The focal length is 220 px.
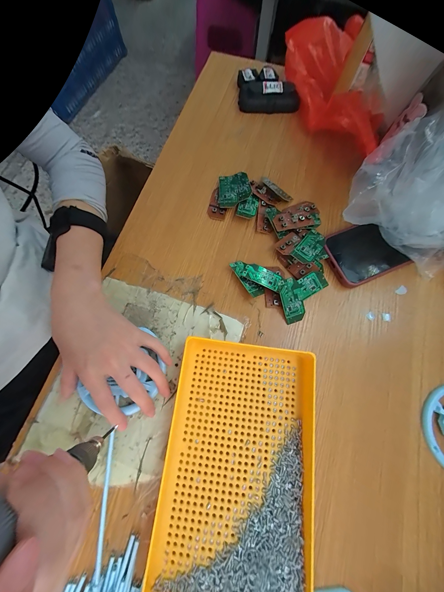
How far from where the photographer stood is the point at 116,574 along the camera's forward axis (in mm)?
213

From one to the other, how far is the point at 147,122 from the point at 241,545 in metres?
1.811

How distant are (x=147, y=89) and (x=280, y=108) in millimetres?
1623

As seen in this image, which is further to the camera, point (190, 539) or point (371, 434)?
point (371, 434)

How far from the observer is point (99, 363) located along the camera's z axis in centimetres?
21.8

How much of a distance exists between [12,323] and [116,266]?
13.1 cm

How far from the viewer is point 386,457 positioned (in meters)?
0.254

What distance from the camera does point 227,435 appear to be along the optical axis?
24.3 cm

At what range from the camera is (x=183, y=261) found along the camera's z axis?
0.319 metres

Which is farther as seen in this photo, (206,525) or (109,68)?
(109,68)

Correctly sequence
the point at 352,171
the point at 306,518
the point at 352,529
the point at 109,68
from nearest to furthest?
the point at 306,518, the point at 352,529, the point at 352,171, the point at 109,68

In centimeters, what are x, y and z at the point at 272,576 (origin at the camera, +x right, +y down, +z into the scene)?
(4.6, 25.8, 20.0)

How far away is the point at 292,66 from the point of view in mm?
392

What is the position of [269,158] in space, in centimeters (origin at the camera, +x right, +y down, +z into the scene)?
(8.2, -23.8, 37.5)

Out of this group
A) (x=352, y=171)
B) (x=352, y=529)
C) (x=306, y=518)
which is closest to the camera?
(x=306, y=518)

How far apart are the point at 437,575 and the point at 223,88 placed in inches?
29.47

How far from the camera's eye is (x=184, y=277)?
308 mm

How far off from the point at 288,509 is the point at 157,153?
166.4cm

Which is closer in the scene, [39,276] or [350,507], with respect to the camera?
[350,507]

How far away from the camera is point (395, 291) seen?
0.311 meters

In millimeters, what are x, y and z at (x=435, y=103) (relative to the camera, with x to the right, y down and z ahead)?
(295, -267, 301)

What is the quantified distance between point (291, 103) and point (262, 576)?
640 mm

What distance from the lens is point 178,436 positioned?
0.795ft
